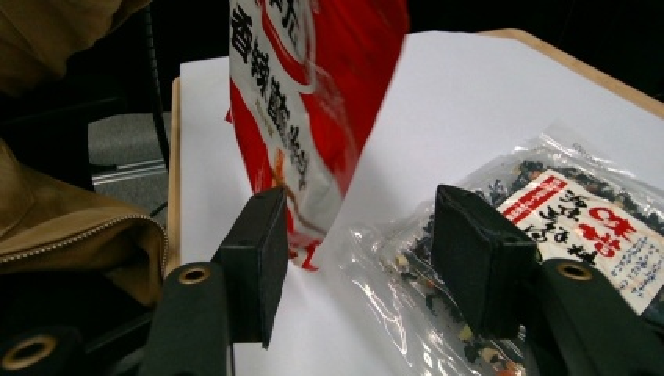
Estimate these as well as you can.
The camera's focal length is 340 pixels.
> Tell me the distance between the camera and pixel (292,317). Roughly is fine.
0.22 m
> I want to know how far pixel (77,238) is from the camera. Roughly is fine.
0.22 m
> Depth-wise, pixel (520,41) or pixel (500,292): which comes first?
pixel (500,292)
> Has pixel (483,295) got more than 0.05 m of space between it and the camera? (Y/N)
Y
> Relative to the camera, is pixel (442,79) farther off than pixel (541,229)? (Y/N)
Y
> how far is pixel (520,41) from pixel (483,295) in real life
Roughly is fine.
0.61 m
> Estimate how far pixel (442,79) lies from pixel (500,292) in the physical scene. Roughly is fine.
0.41 m
> Estimate the distance that separates pixel (292,317) and pixel (77,238). Roughly is fine.
0.15 m
